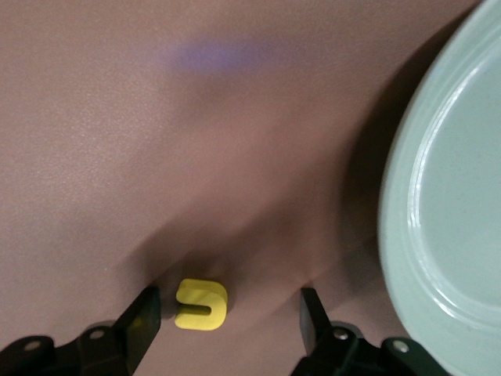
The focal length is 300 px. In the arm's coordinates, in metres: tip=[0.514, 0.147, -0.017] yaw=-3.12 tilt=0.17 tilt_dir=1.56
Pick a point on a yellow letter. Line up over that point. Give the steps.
Yellow letter: at (202, 299)
Where the gripper would land: (232, 299)
Error right in the image ≈ -0.012 m
Error up in the image ≈ 0.014 m
Image right, in the arm's axes = (cos(yaw), sin(yaw)) = (cos(-3.12), sin(-3.12)) = (-1.000, -0.022)
Image up, in the arm's axes = (-sin(yaw), cos(yaw)) = (0.022, -1.000)
Move = error right × image right + error up × image up = -0.012 × (-1.000, -0.022) + 0.014 × (0.022, -1.000) = (0.012, -0.014) m
Target = tip + move = (0.514, 0.147) + (0.012, -0.014) = (0.526, 0.133) m
Distance to move = √(0.012² + (-0.014)²) = 0.018 m
Already lined up (within 0.02 m)? 0.018 < 0.02, so yes
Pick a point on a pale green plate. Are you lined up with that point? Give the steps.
Pale green plate: at (441, 213)
Where the gripper would land: (232, 299)
Error right in the image ≈ 0.095 m
Error up in the image ≈ 0.054 m
Image right, in the arm's axes = (cos(yaw), sin(yaw)) = (cos(-3.12), sin(-3.12)) = (-1.000, -0.022)
Image up, in the arm's axes = (-sin(yaw), cos(yaw)) = (0.022, -1.000)
Move = error right × image right + error up × image up = 0.095 × (-1.000, -0.022) + 0.054 × (0.022, -1.000) = (-0.094, -0.056) m
Target = tip + move = (0.514, 0.147) + (-0.094, -0.056) = (0.420, 0.091) m
Distance to move = √((-0.094)² + (-0.056)²) = 0.109 m
Lined up (within 0.02 m)? 0.109 ≥ 0.02, so no
